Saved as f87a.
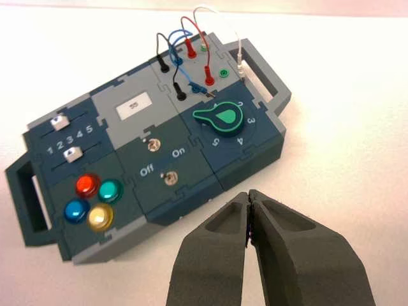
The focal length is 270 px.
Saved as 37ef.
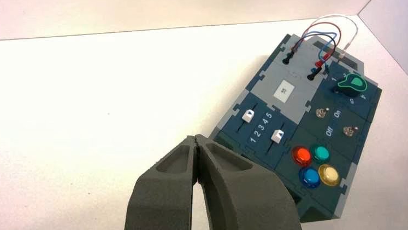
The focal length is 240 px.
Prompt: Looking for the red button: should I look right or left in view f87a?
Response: left

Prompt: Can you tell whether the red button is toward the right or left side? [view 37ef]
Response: right

